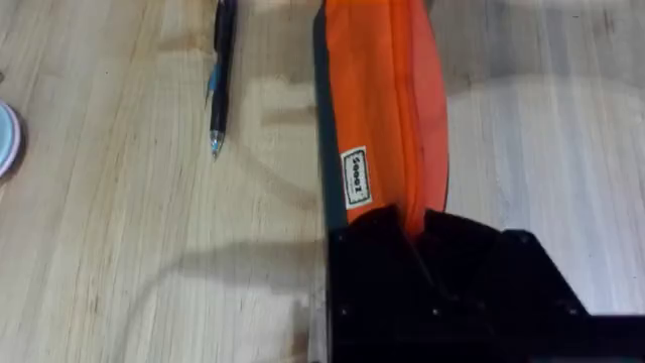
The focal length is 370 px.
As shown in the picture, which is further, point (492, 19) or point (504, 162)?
point (492, 19)

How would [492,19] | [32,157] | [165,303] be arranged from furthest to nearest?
[492,19]
[32,157]
[165,303]

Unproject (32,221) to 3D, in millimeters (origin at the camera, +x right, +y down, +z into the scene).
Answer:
(-206, 26, 263)

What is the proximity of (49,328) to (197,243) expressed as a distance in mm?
109

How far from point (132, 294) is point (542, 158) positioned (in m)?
0.318

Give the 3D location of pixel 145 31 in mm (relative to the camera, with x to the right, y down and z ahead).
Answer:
(-145, -128, 306)

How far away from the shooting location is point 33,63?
29.6 cm

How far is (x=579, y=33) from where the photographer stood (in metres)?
0.315

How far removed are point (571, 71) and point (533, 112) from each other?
5.4 cm

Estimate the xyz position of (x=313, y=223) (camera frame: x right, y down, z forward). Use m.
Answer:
(-0.004, 0.028, 0.268)

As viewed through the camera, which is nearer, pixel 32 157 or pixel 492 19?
pixel 32 157

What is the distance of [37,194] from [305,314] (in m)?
0.214

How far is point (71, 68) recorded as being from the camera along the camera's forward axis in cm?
29.6

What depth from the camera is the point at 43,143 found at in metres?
0.279

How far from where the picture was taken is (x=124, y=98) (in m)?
0.290

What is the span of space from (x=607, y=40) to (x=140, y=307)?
427 millimetres

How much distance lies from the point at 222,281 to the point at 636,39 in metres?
0.395

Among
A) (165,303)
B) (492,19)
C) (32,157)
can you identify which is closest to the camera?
(165,303)

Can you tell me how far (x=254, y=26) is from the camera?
310 millimetres

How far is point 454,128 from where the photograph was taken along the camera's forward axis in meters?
0.290

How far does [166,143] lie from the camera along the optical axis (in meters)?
0.281

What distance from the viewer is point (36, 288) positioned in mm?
252

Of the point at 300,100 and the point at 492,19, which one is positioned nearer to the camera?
the point at 300,100
